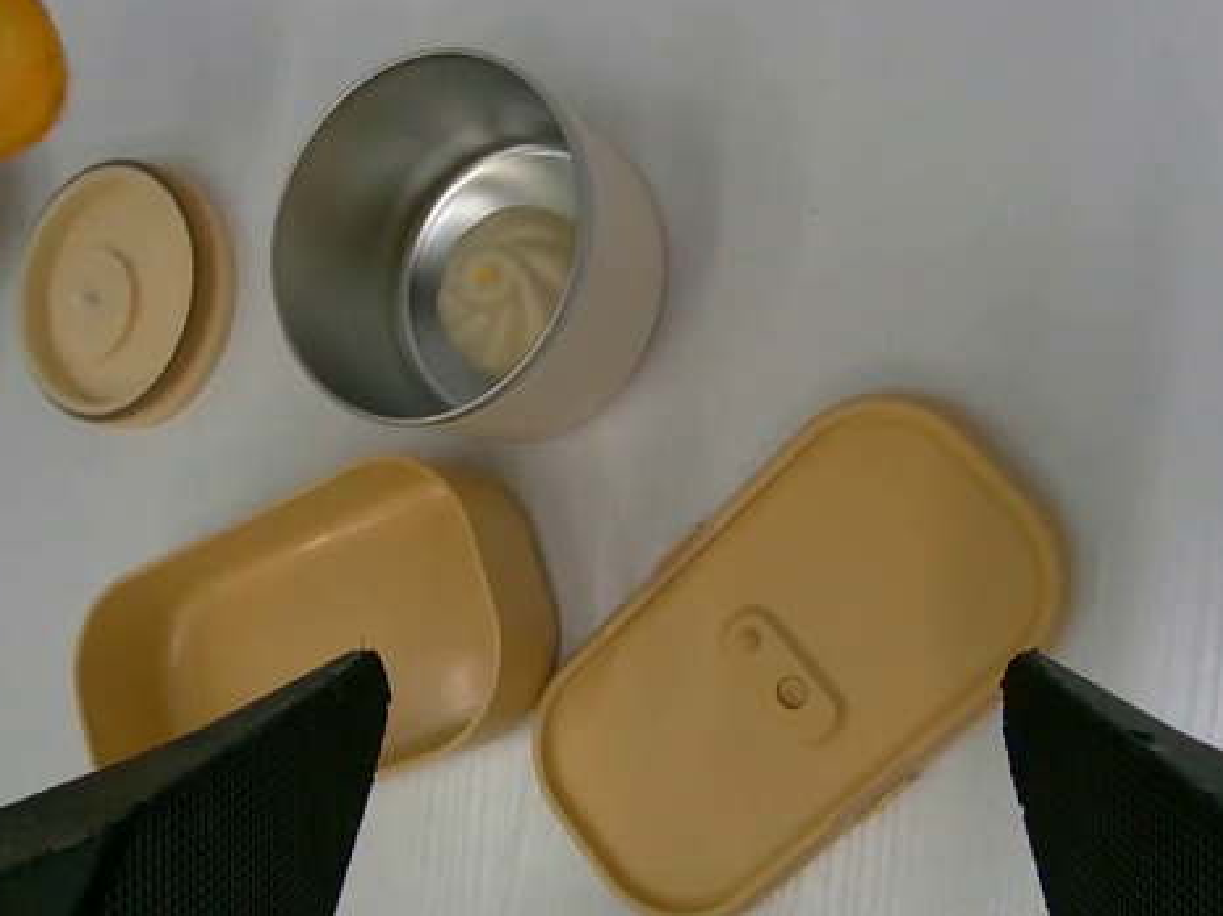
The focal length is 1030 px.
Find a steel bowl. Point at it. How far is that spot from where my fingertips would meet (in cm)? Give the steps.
Where the fingertips would meet: at (687, 668), depth ≈ 14.9 cm
Steel bowl: at (442, 140), depth ≈ 35.0 cm
Forward = object depth - fingertip depth = 35.0 - 14.9 = 20.1 cm
Right of the fingertips ≈ -8.9 cm
Down from the fingertips ≈ -15.3 cm
Distance = √(forward² + right² + down²) = √(20.1² + (-8.9)² + (-15.3)²) = 26.8 cm
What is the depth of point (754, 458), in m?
0.334
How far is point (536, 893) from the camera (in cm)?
35.7
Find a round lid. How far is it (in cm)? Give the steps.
Location: (111, 258)
Edge pixels: (108, 166), (108, 413)
Size in the image = 413 - 166 = 247 px
Physical size ≈ 10.5 cm
Distance from the camera = focal length · physical size / size in the image = 1030 · 10.5 / 247 = 43.8 cm
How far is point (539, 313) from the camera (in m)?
0.324
